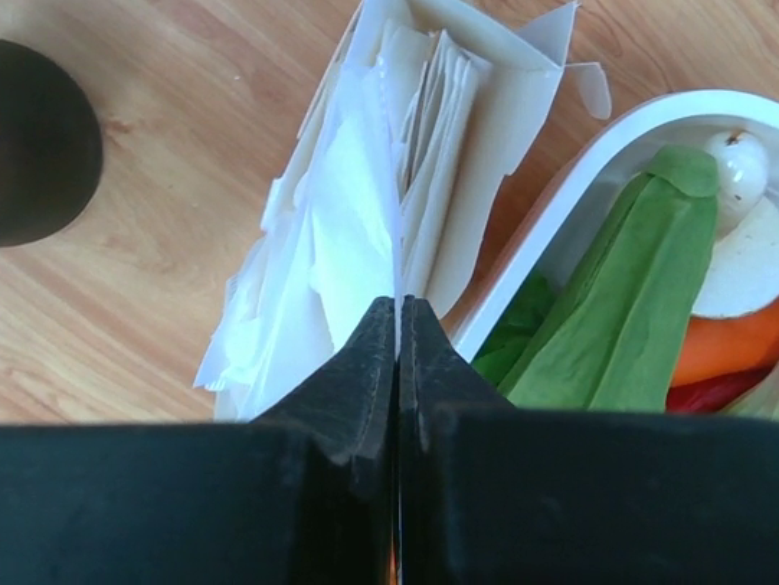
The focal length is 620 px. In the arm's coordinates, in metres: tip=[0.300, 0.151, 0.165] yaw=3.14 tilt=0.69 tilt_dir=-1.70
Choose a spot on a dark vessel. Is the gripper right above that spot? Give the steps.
Dark vessel: pixel (17, 160)
Where the gripper would land: (357, 213)
Error right in the picture ≈ -0.121 m
Error up in the picture ≈ 0.033 m
Picture right, in the arm's axes = (cos(yaw), sin(yaw)) = (cos(3.14), sin(3.14)) = (-1.000, 0.002)
Picture up, in the arm's axes = (-sin(yaw), cos(yaw)) = (-0.002, -1.000)
Move = error right · picture right + error up · picture up = -0.121 · (-1.000, 0.002) + 0.033 · (-0.002, -1.000) = (0.121, -0.033) m
New position = tip + move = (0.300, 0.151) + (0.121, -0.033) = (0.421, 0.118) m
Distance to move = √(0.121² + (-0.033)²) = 0.125 m
Lined up (within 0.02 m)? 0.125 ≥ 0.02, so no
